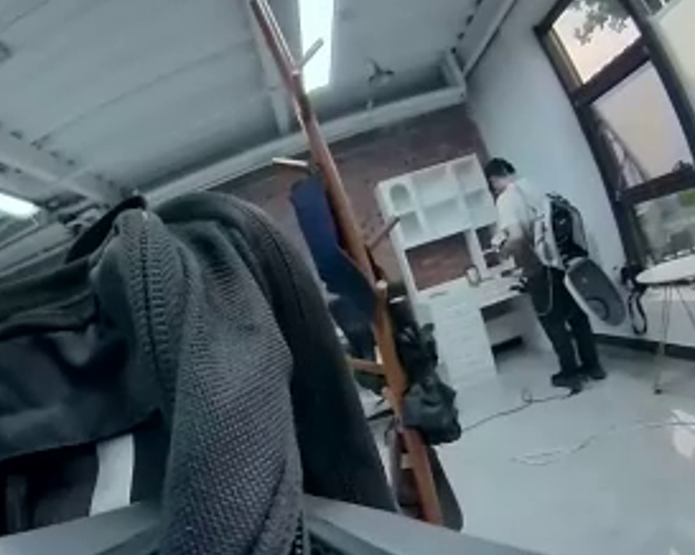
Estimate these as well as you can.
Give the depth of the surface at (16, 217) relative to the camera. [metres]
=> 2.84m
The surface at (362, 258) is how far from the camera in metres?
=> 0.68m
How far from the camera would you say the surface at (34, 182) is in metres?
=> 2.60m
